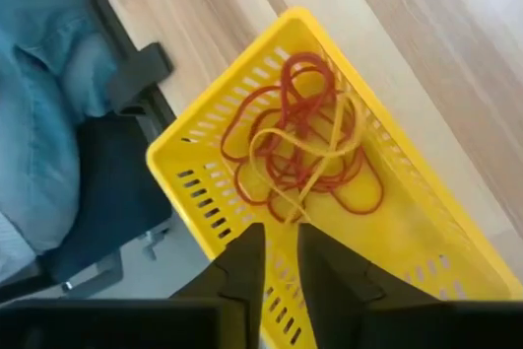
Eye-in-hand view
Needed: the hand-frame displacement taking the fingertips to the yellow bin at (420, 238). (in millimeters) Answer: right: 85 mm / down: 40 mm / forward: 64 mm
